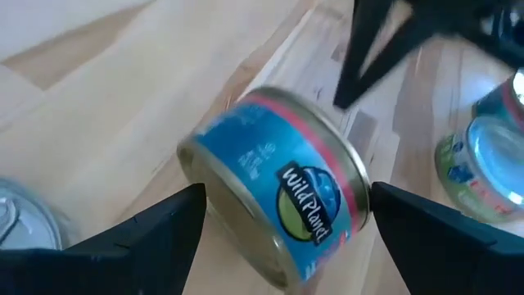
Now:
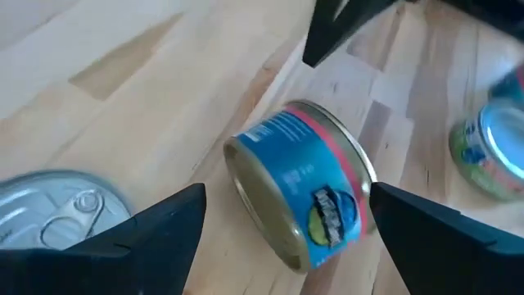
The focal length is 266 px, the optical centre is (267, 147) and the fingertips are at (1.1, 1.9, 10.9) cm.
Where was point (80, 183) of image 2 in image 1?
out of view
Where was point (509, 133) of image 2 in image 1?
[497, 151]
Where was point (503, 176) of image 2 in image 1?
[492, 197]
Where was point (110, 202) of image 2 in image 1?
[27, 215]
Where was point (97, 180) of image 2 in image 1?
[16, 187]
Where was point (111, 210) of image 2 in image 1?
[28, 225]
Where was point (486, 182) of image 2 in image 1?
[473, 203]
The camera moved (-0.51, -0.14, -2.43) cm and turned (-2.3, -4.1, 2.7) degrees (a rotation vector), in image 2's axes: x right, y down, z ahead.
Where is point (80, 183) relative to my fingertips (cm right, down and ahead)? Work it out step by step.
Match in image 1: out of view, so can't triangulate
Depth by eye ≈ 13.6 cm
Right of the camera = (x - centre x) * depth / focal length = (80 - 267) * 13.6 / 266 = -9.6 cm
Down from the camera = (y - centre y) * depth / focal length = (183 - 147) * 13.6 / 266 = 1.8 cm
Offset = (right, down, depth) - fingertips = (-9.6, 1.8, 13.6) - (1.1, 1.9, 10.9) = (-10.7, -0.1, 2.7) cm
Is that point where the fingertips would close? no
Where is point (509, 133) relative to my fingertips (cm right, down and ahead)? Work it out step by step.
Match in image 1: (497, 151)
Lens distortion: small
Corrected for the turn = (497, 151) rotated by (2.3, 4.1, -2.7) degrees = (532, 128)
Shift in x = 532 - 509 = 23 px
Pixels from centre = 532 - 267 = 265 px
Depth = (focal length * move right - pixels from centre * move ahead) / shift = (266 * (-0.51) - 265 * (-2.43)) / 23 = (-135.66 - (-643.95)) / 23 = 508.29 / 23 = 22.1 cm
Right of the camera ≈ 20.3 cm
Down from the camera ≈ -1.2 cm
Offset = (right, down, depth) - fingertips = (20.3, -1.2, 22.1) - (1.1, 1.9, 10.9) = (19.2, -3.1, 11.2) cm
Is that point where the fingertips would close? no
